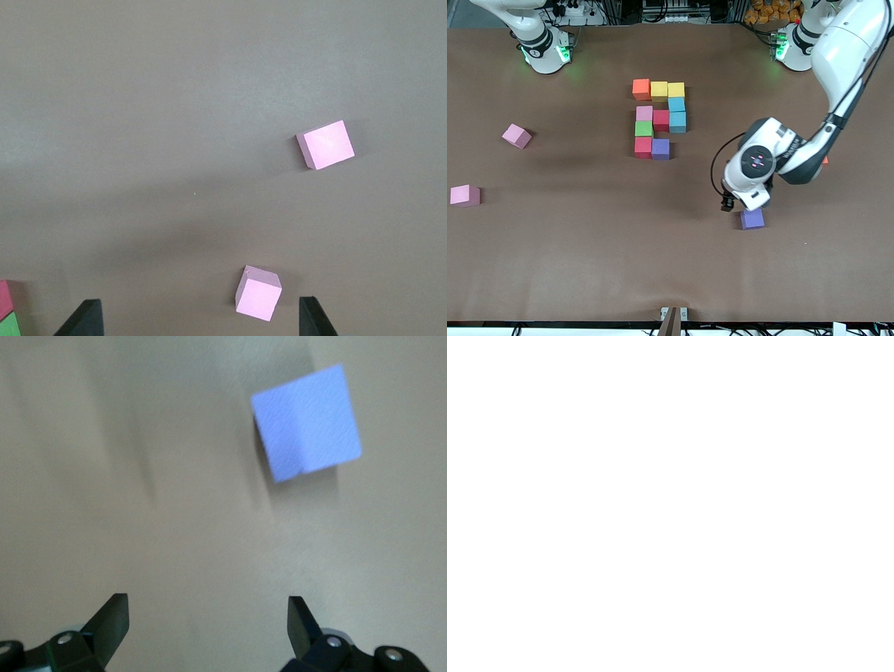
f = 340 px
real distance pixel (179, 188) to the plain brown table @ (118, 101) (centimetres): 18.1
3D distance between pixel (178, 9) and pixel (287, 167) (centimetres): 31.8
line length pixel (209, 244) to pixel (268, 25) (centimetres): 38.3
depth at the plain brown table @ (118, 101) (centimetres): 57.0
distance camera to pixel (237, 333) (centimetres): 60.5
pixel (237, 333) ↔ pixel (322, 100) distance (centimetres): 44.2
depth of pixel (287, 167) (centimetres): 57.4
